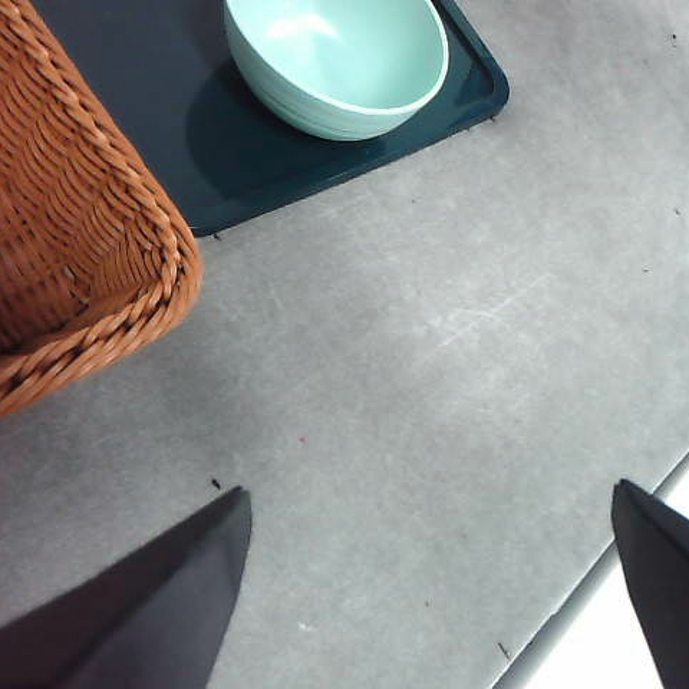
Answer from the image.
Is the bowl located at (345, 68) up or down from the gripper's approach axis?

Shift up.

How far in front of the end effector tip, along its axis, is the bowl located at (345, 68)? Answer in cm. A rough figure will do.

32 centimetres.

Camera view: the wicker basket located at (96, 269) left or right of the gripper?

Left, I think.

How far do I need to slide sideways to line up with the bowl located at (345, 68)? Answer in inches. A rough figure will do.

Best guess: 2 inches left.

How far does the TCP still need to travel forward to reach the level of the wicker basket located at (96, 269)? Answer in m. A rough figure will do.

Estimated 0.16 metres.

